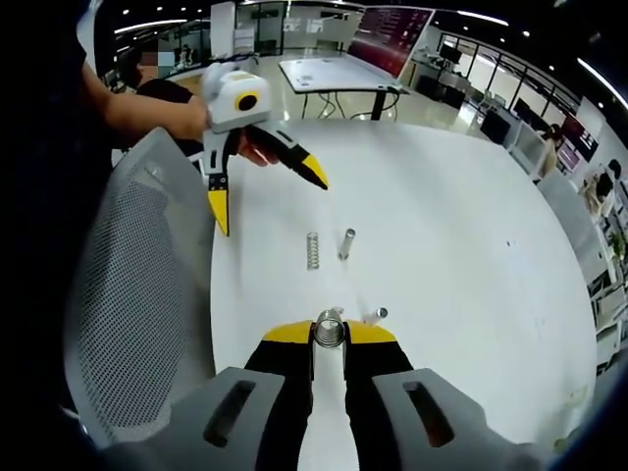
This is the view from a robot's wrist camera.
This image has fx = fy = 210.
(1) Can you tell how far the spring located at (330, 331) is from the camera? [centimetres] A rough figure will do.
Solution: 12 cm.
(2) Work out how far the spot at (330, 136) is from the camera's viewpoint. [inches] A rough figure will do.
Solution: 19 in.
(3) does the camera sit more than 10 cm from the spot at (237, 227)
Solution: Yes.
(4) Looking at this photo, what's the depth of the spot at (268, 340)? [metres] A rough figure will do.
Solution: 0.08 m.
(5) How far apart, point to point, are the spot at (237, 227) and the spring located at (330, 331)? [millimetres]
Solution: 249 mm.
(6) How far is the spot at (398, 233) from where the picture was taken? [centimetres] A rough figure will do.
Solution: 33 cm.
